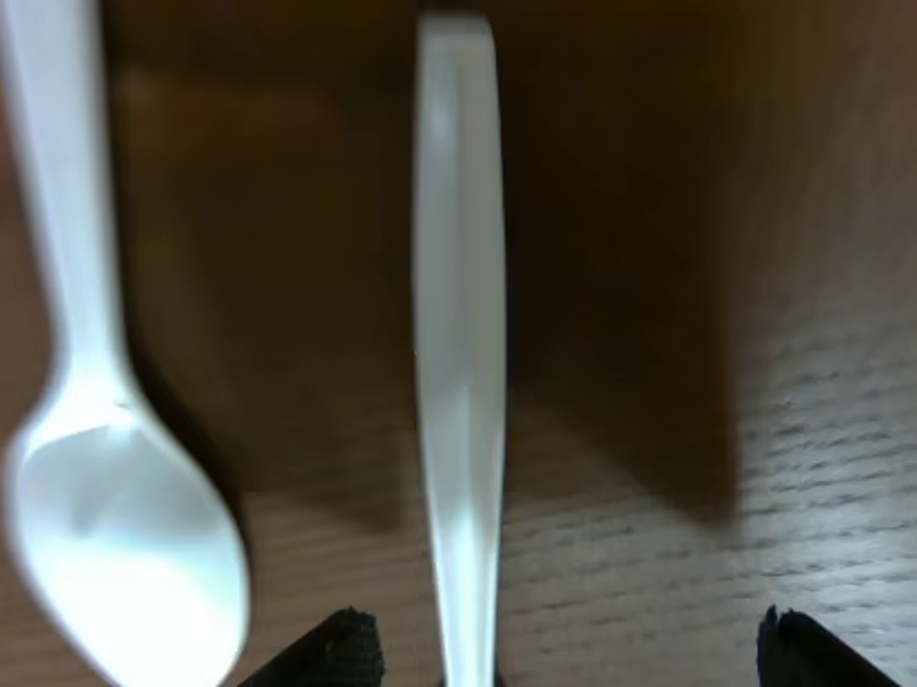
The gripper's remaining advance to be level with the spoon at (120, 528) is 2 centimetres.
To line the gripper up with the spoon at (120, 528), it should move 7 centimetres left and 0 centimetres up.
